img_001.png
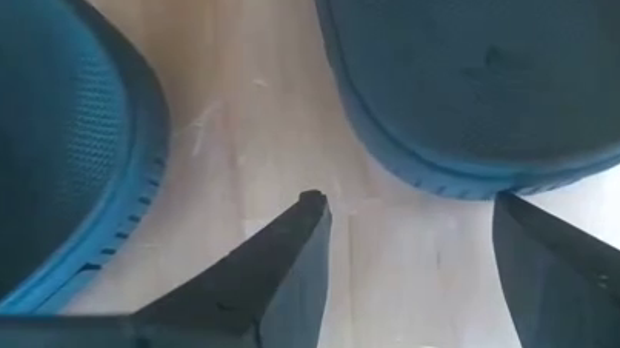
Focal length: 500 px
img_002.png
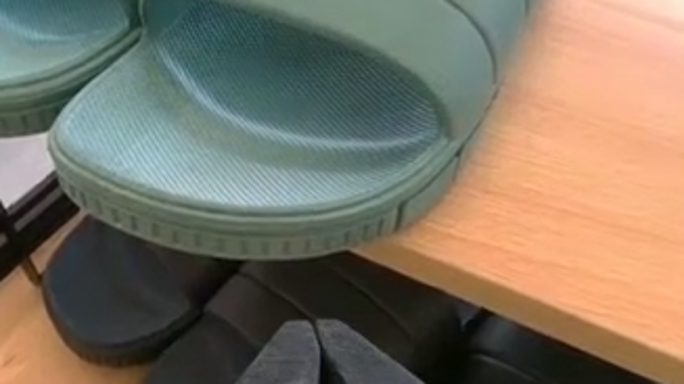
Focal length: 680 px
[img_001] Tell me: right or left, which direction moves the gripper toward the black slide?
right
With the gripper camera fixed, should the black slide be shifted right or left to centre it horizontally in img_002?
right
